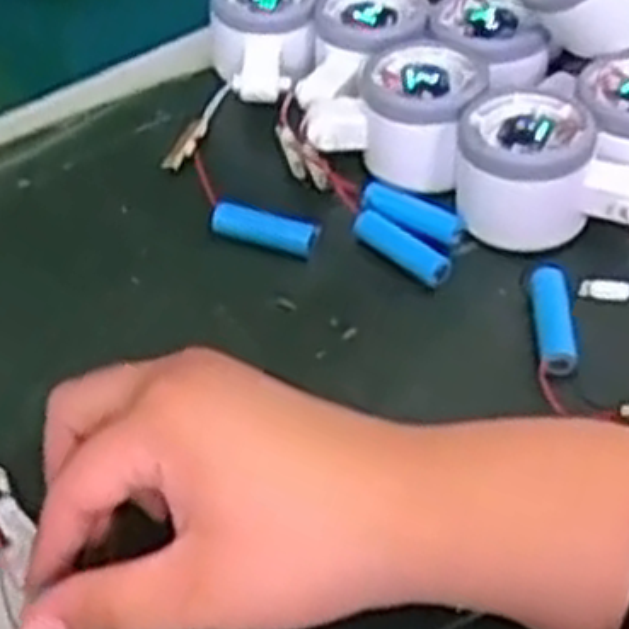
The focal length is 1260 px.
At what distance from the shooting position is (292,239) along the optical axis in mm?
576

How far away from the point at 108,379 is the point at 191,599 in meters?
0.09

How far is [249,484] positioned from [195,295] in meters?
0.18

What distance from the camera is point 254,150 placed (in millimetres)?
630

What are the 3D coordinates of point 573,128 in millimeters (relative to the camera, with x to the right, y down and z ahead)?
(112, -81, 559)

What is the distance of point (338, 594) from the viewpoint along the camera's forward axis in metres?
0.40

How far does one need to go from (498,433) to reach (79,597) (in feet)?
0.48

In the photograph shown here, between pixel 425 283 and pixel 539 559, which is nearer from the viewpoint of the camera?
pixel 539 559

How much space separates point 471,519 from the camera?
400 mm

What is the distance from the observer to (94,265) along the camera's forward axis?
0.58 metres

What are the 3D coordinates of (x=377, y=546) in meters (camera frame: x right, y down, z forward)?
(0.018, 0.071, 0.401)

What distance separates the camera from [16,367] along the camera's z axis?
0.53m

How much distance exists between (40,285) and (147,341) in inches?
2.23

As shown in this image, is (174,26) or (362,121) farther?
(174,26)

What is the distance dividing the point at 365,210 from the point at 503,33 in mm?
116

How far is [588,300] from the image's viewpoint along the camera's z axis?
552 mm

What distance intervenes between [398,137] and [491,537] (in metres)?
0.24

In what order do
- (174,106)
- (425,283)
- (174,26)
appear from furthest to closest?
(174,26), (174,106), (425,283)

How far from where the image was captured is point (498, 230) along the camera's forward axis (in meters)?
0.57

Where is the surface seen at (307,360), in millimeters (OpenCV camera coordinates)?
(-3, 19, 535)

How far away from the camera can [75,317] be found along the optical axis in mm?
554

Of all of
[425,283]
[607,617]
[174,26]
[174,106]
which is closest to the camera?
[607,617]
